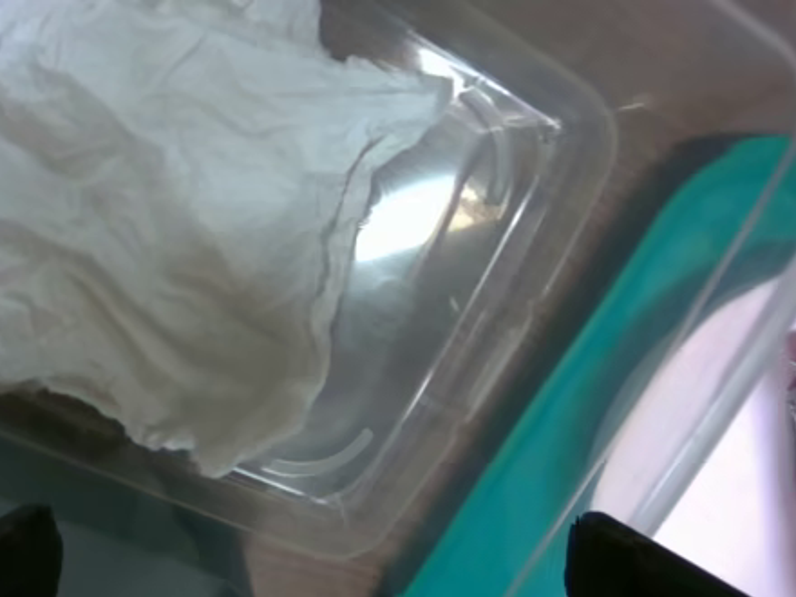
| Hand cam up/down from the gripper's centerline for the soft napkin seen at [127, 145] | Up |
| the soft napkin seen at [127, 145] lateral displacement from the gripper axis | 0.05m to the left |
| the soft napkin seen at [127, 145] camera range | 0.16m |
